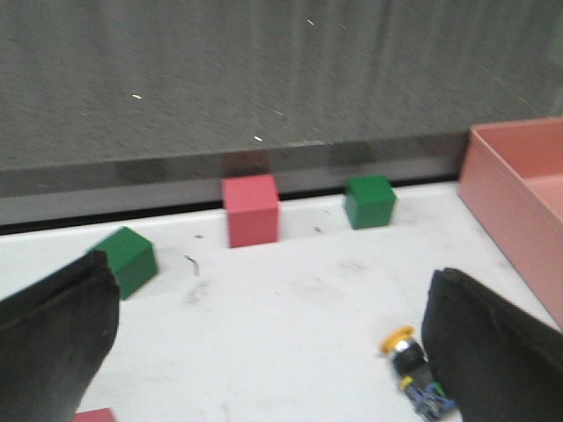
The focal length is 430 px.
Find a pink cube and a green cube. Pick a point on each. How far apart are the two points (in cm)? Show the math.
Pink cube: at (251, 198), depth: about 49.0 cm
Green cube: at (370, 195), depth: about 51.4 cm
Offset in the image plane: about 14.1 cm
Depth offset = 51.4 - 49.0 = 2.4 cm
Total distance = sqrt(offset in the image plane^2 + depth offset^2) = sqrt(14.1^2 + 2.4^2) = 14.3 cm
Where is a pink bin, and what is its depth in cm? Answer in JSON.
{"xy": [511, 188], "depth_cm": 47.5}
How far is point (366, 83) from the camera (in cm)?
64.1
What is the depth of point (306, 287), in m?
0.47
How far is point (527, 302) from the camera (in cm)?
45.5
